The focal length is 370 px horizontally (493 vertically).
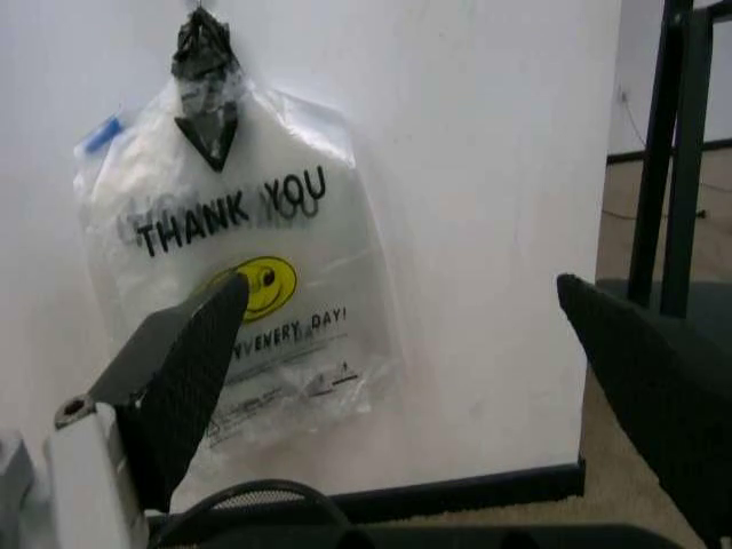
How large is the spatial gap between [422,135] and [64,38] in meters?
0.454

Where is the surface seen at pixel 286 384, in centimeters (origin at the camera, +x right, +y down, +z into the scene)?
(-10.4, 11.1, 51.4)

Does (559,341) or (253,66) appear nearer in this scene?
(253,66)

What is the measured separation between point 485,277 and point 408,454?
0.256 metres

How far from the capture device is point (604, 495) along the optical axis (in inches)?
25.68

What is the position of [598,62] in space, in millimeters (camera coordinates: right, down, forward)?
(307, -209, 475)

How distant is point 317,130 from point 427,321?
265 mm

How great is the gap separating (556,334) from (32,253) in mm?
774

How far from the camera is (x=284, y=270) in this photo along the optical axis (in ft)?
1.604

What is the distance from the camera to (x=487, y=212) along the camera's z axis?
0.524 m

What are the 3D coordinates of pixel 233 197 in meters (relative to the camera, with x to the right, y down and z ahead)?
(-0.159, -0.075, 0.461)

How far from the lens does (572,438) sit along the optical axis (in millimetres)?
626

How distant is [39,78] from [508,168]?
0.612m

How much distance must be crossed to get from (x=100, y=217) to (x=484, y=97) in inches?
19.18

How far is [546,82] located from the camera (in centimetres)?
48.1

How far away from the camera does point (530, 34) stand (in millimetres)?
466

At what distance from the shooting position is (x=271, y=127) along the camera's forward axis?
0.444 meters

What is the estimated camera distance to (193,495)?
60.1cm

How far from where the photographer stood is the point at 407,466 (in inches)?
24.69
